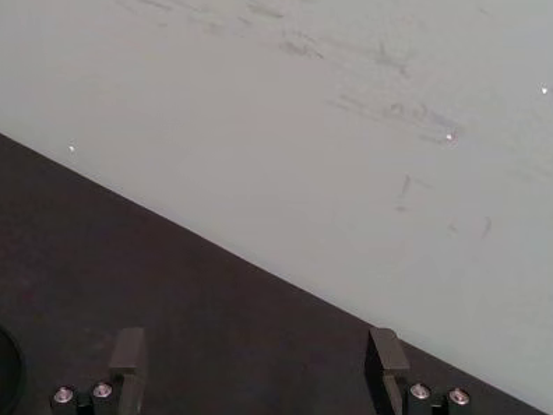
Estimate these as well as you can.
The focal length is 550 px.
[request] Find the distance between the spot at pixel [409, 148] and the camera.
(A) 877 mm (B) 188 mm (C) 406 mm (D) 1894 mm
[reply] C
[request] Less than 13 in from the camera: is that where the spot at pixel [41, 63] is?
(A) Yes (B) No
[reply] B
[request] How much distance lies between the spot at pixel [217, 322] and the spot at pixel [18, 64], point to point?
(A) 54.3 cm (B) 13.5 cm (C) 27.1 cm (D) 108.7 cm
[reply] C
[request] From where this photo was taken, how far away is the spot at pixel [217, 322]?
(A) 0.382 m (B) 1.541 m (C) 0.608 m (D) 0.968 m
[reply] A
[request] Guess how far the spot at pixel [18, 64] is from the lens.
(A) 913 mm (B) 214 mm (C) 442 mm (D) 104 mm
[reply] C
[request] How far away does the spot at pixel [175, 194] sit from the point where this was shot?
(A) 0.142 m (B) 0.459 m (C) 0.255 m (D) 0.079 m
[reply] B
